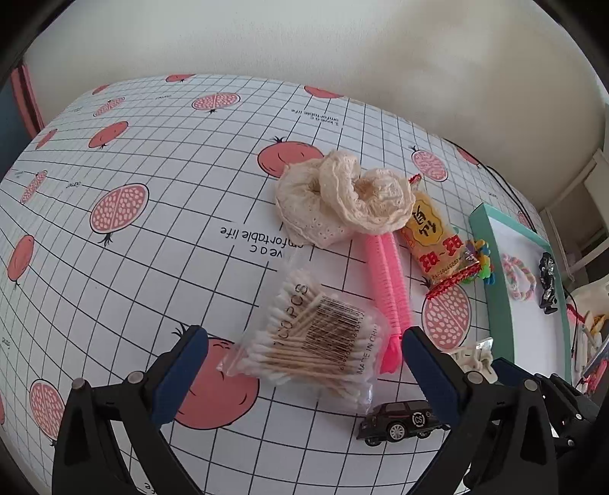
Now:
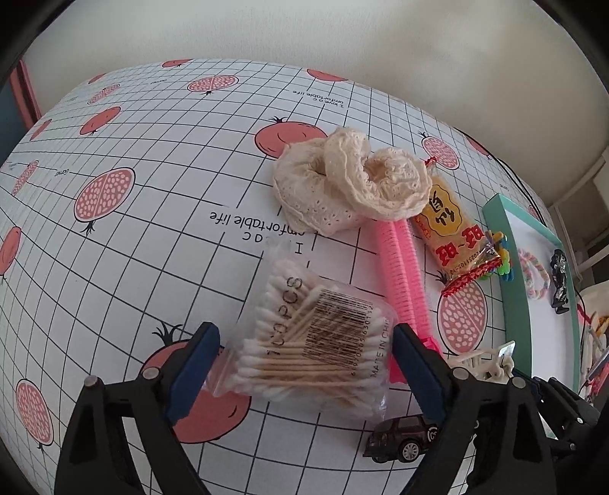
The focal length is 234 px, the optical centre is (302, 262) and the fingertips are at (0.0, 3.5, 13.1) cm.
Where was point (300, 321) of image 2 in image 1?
[304, 320]
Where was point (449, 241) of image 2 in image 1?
[431, 250]
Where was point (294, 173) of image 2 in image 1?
[293, 193]
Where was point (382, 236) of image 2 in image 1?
[370, 247]
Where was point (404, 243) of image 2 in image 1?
[389, 253]
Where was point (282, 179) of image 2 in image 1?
[284, 199]
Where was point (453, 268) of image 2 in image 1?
[435, 274]
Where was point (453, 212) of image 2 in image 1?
[435, 224]
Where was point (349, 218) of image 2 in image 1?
[342, 232]
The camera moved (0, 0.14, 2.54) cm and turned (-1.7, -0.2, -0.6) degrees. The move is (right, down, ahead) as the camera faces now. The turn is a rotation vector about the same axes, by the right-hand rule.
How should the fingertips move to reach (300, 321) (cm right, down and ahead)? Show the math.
In image 1: (304, 320)
Lens distortion: small
Without the rotation = (304, 320) rotated by (1.7, 0.2, 0.6) degrees = (304, 313)
Shift in y = 313 - 321 = -8 px, too small to triangulate
Depth by eye: about 11.0 cm
Right of the camera = (x - centre x) * depth / focal length = (300 - 302) * 11.0 / 234 = -0.1 cm
Down from the camera = (y - centre y) * depth / focal length = (321 - 262) * 11.0 / 234 = 2.8 cm
From the fingertips = (right, down, depth) - fingertips = (-0.1, 2.8, 11.0) - (0.0, 3.5, 13.1) = (-0.1, -0.7, -2.1) cm
Would the fingertips close on that exact spot? maybe
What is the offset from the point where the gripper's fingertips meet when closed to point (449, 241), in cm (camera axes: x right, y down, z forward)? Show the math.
In image 1: (431, 250)
Lens distortion: too large to triangulate
Depth by eye: about 14.3 cm
Right of the camera: about 10.5 cm
Down from the camera: about -1.5 cm
From the fingertips = (right, down, depth) - fingertips = (10.5, -1.5, 14.3) - (0.0, 3.5, 13.1) = (10.5, -5.0, 1.2) cm
Would the fingertips close on that exact spot? no
